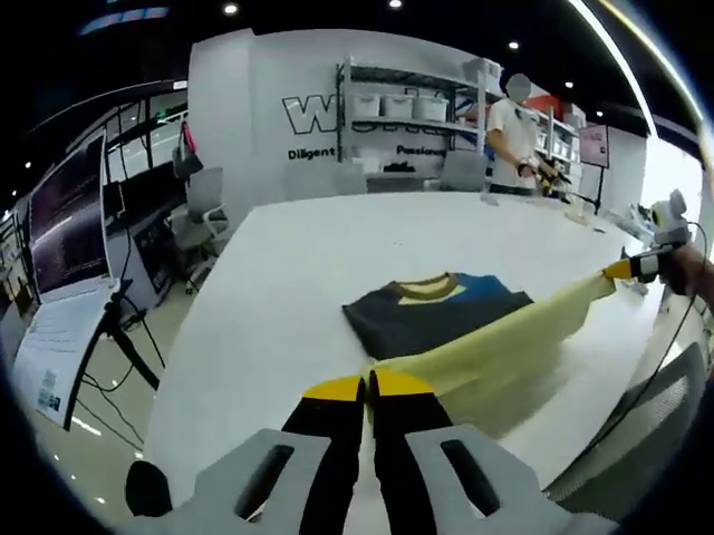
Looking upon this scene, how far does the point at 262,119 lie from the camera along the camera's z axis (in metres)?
2.039

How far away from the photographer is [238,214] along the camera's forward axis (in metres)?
2.402

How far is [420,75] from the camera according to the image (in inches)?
70.88

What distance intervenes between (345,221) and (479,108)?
2.351 meters

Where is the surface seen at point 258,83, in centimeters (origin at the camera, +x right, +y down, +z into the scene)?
(-113.1, -200.0, 179.8)

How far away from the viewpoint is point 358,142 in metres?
2.465

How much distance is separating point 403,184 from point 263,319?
7.188ft

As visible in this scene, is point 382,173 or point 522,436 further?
point 382,173

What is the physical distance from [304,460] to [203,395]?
283 mm

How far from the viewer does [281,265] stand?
0.515 metres

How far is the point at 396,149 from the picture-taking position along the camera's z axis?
2.620m

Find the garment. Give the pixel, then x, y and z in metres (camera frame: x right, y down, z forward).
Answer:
[446,312], at (0.135, 0.073, 0.357)

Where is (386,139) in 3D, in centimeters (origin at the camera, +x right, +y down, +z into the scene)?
(28.7, -152.2, 253.1)

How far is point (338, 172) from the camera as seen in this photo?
1210 mm

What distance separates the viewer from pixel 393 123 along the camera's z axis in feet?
7.926

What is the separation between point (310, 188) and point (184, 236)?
1.322 metres

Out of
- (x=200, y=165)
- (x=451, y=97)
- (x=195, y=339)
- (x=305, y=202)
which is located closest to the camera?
(x=195, y=339)

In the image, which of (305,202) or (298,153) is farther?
(298,153)
